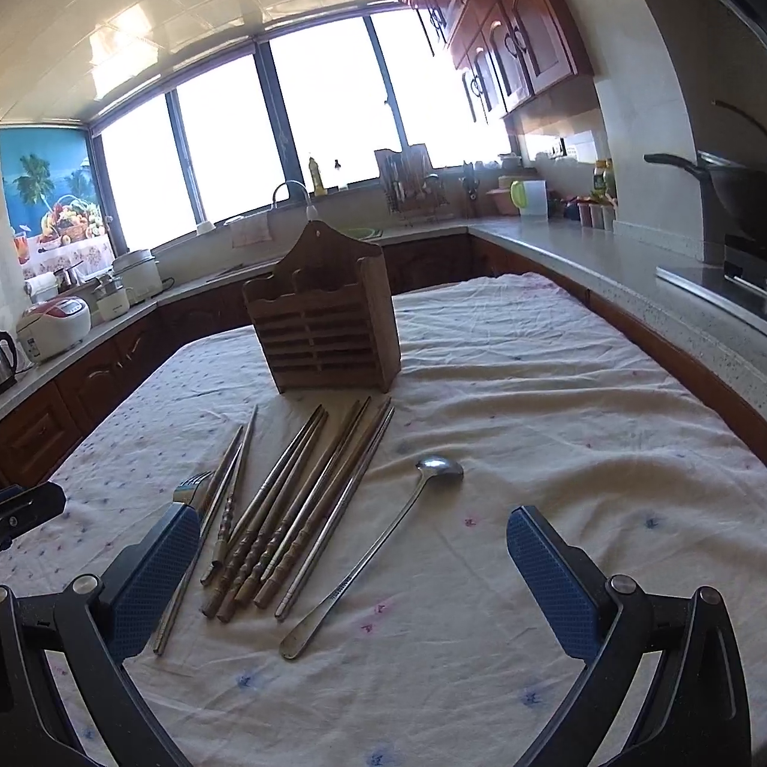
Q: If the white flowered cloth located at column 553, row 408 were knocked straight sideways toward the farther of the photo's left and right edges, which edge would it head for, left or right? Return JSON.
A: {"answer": "left"}
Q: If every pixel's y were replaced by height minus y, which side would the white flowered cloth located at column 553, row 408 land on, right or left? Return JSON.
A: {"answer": "right"}
